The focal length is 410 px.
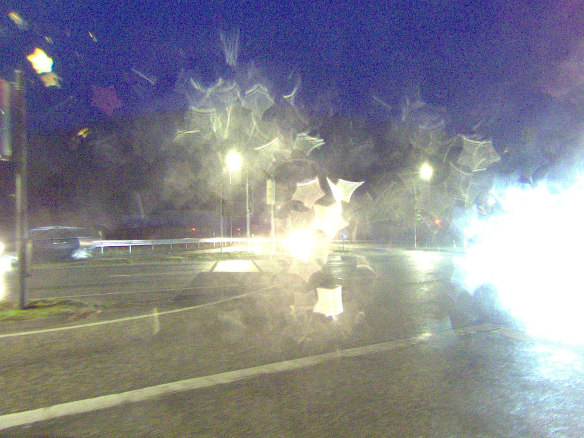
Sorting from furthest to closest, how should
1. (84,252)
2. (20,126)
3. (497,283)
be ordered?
(84,252), (497,283), (20,126)

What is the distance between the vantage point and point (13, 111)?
628 cm

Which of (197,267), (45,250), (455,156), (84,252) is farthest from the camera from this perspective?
(455,156)

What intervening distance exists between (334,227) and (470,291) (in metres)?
16.7

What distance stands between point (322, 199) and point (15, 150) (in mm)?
20529

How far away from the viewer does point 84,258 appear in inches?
563

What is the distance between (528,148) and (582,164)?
367 centimetres

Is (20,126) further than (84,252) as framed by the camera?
No

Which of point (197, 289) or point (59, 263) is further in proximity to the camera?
point (59, 263)

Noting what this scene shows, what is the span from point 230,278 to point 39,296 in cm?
446

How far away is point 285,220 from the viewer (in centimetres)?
6358

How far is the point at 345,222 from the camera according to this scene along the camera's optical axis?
1019 inches

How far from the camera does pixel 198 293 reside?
8.25m

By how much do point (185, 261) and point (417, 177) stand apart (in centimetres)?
2581

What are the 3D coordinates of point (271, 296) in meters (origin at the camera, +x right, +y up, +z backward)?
(-0.42, -1.50, -8.33)

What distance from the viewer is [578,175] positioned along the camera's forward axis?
61.2 feet

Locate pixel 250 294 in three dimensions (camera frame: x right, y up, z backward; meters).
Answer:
(-0.84, -1.47, -8.34)

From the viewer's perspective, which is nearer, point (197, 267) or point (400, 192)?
point (197, 267)

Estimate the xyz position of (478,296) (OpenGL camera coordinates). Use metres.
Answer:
(3.85, -1.54, -8.67)

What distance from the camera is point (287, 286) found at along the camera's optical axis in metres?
9.31

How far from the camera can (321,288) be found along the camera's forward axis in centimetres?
910

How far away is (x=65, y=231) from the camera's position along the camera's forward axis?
1657cm

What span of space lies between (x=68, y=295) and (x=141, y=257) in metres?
7.99
